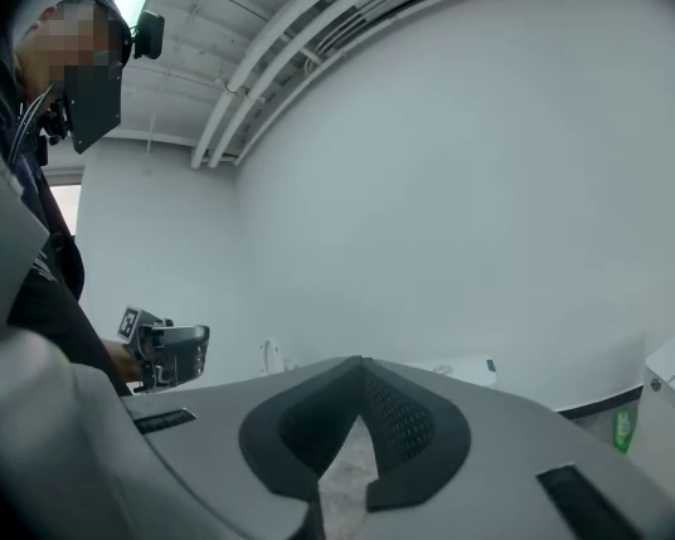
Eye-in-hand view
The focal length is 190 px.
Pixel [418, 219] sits 106 centimetres from the camera.
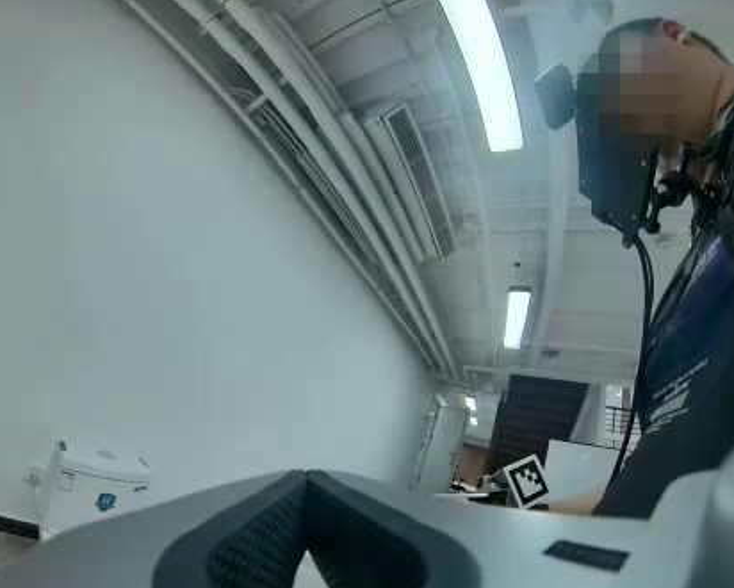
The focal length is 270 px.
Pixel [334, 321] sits 295 centimetres from the camera.
